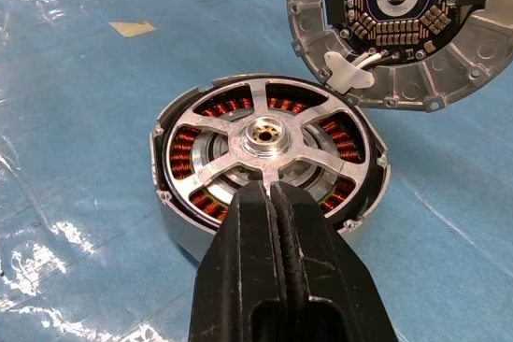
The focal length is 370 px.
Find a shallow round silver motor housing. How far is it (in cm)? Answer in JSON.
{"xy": [270, 129], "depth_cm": 14.2}
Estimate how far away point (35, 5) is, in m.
0.295
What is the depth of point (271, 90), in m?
0.165
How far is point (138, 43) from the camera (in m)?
0.258
